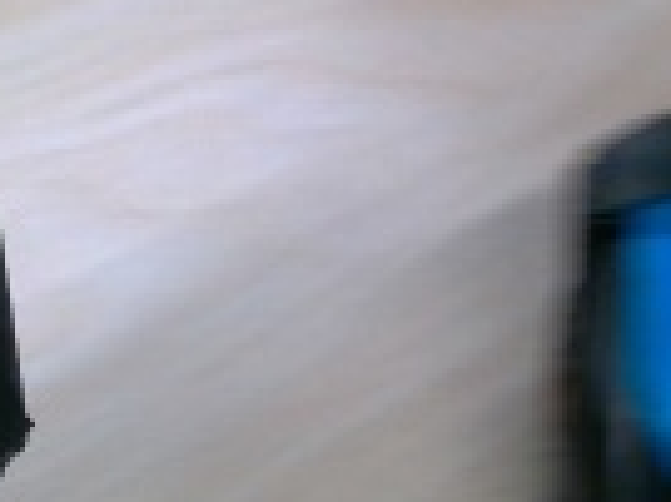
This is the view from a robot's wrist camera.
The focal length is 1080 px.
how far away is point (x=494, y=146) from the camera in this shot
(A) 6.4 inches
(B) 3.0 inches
A

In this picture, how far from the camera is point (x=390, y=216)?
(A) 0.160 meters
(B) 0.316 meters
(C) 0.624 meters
A

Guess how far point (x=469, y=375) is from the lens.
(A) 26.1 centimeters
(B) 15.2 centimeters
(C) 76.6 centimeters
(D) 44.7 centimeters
B

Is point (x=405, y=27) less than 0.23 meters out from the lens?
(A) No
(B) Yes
B

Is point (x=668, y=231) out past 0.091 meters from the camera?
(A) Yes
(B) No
A

